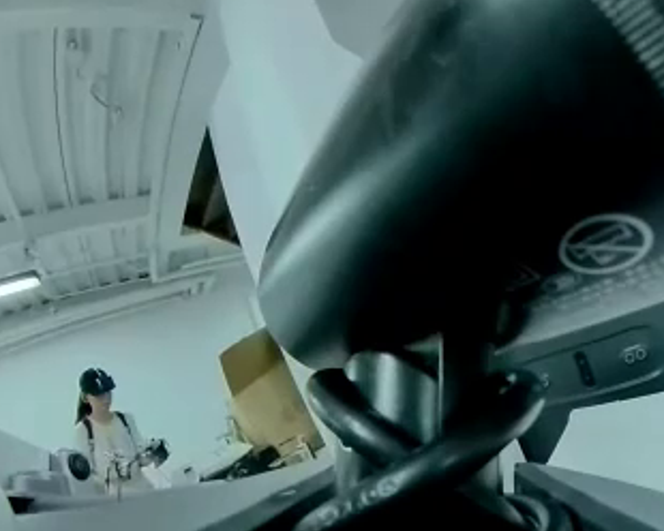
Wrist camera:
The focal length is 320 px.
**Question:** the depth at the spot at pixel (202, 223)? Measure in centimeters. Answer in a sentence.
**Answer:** The camera sees the spot at pixel (202, 223) at a depth of 340.5 cm.

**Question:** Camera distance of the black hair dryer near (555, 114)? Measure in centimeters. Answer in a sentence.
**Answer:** Looking through the camera, the black hair dryer near (555, 114) is about 4.0 cm away.

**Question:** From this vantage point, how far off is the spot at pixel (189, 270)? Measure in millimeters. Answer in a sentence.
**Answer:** The spot at pixel (189, 270) lies at roughly 4039 mm from the camera.

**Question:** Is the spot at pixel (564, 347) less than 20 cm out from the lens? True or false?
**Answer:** False.

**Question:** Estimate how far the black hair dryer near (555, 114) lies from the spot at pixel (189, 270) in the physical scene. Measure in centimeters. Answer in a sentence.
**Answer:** The black hair dryer near (555, 114) lies at a distance from the spot at pixel (189, 270) of about 436.4 cm.

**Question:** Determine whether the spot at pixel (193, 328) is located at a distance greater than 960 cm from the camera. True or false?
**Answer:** False.

